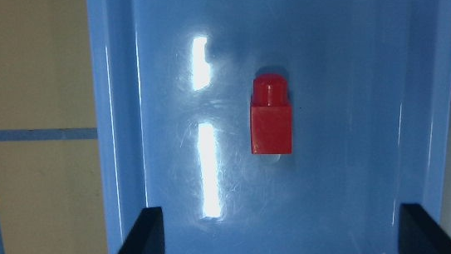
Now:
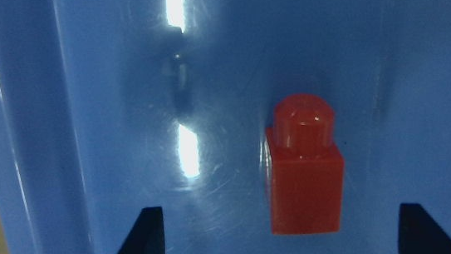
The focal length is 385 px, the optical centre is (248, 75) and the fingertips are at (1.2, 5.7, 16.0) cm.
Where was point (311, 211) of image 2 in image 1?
[274, 139]
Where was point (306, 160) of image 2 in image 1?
[270, 107]
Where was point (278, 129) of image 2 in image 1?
[255, 92]
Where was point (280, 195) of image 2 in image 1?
[255, 128]
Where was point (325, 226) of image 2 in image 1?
[283, 149]
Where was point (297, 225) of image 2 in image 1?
[266, 147]
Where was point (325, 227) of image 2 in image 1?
[282, 150]
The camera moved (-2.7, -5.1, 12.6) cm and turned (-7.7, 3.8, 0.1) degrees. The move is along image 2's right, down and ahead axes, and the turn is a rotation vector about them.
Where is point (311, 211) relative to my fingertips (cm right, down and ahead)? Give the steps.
Same point in image 1: (274, 139)
Lens distortion: small
Corrected for the turn = (274, 139) rotated by (7.7, -3.8, -0.1) degrees = (248, 87)
Parallax in y = 87 - 211 = -124 px
Pixels from centre = 87 - 75 = 12 px
Depth = (focal length * move down - pixels from centre * move ahead) / parallax = (385 * (-5.1) - 12 * 12.6) / (-124) = (-1963.5 - 151.2) / (-124) = -2114.7 / (-124) = 17.1 cm
Right of the camera = (x - centre x) * depth / focal length = (311 - 248) * 17.1 / 385 = 2.8 cm
Down from the camera = (y - centre y) * depth / focal length = (211 - 75) * 17.1 / 385 = 6.0 cm
From the fingertips = (right, down, depth) - fingertips = (2.8, 6.0, 17.1) - (1.2, 5.7, 16.0) = (1.6, 0.3, 1.1) cm
Between the fingers? maybe
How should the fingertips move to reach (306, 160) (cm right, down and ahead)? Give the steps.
Same point in image 1: (270, 107)
Lens distortion: small
Corrected for the turn = (270, 107) rotated by (7.7, -3.8, -0.1) degrees = (244, 55)
Parallax in y = 55 - 160 = -105 px
Pixels from centre = 55 - 75 = -20 px
Depth = (focal length * move down - pixels from centre * move ahead) / parallax = (385 * (-5.1) - (-20) * 12.6) / (-105) = (-1963.5 - (-252)) / (-105) = -1711.5 / (-105) = 16.3 cm
Right of the camera = (x - centre x) * depth / focal length = (306 - 248) * 16.3 / 385 = 2.5 cm
Down from the camera = (y - centre y) * depth / focal length = (160 - 75) * 16.3 / 385 = 3.6 cm
From the fingertips = (right, down, depth) - fingertips = (2.5, 3.6, 16.3) - (1.2, 5.7, 16.0) = (1.3, -2.1, 0.3) cm
Between the fingers? no
